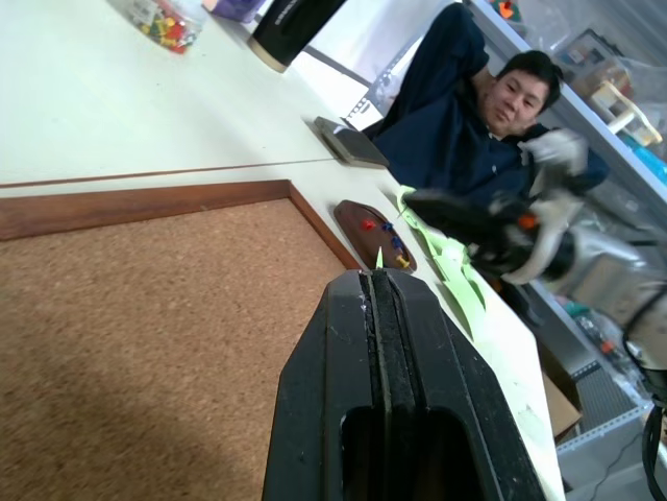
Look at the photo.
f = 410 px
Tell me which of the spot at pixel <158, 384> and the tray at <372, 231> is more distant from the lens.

The tray at <372, 231>

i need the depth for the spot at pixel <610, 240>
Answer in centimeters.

33.1 centimeters

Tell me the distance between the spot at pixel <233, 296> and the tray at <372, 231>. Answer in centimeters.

24.2 centimeters

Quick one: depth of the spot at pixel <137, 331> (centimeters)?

15.5 centimeters

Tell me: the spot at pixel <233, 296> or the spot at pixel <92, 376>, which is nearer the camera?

The spot at pixel <92, 376>

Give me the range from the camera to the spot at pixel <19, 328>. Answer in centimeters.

12.7 centimeters

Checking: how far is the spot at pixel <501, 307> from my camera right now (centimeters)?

68.4 centimeters

